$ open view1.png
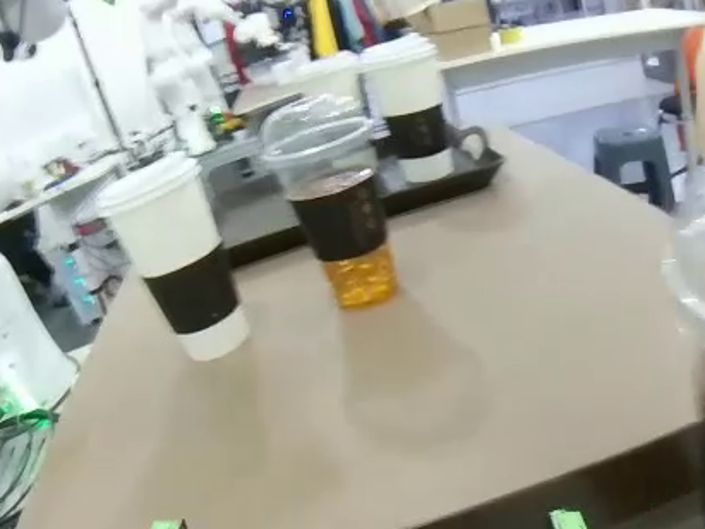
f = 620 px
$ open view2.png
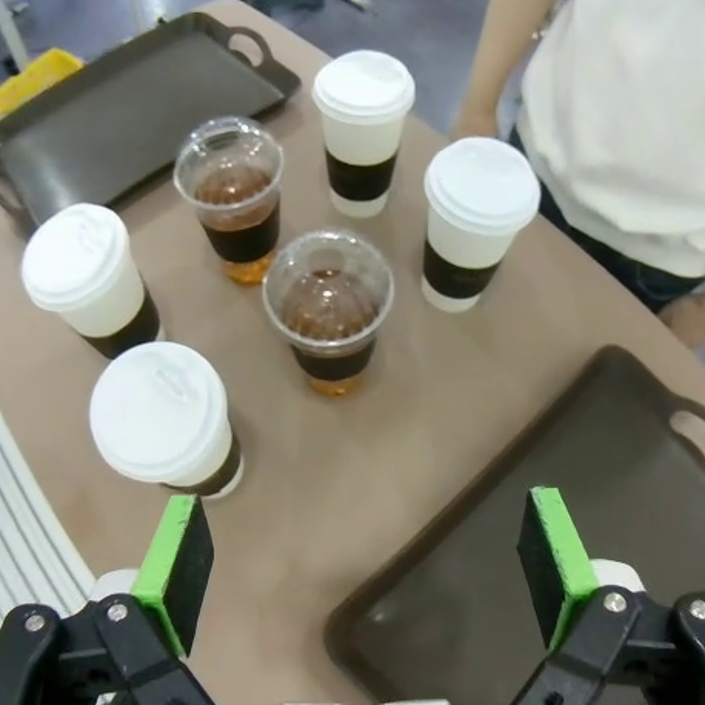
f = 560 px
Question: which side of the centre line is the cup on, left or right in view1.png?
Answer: Left

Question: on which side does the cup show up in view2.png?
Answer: Right

